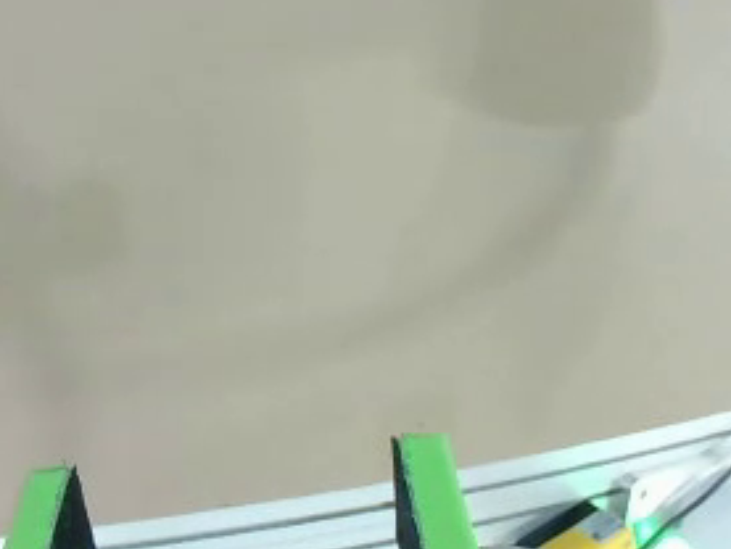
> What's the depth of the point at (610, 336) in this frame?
21.2 in
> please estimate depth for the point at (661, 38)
20.0 in
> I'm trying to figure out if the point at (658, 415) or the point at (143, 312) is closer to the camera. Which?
The point at (143, 312)
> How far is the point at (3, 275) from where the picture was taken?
14.4 in
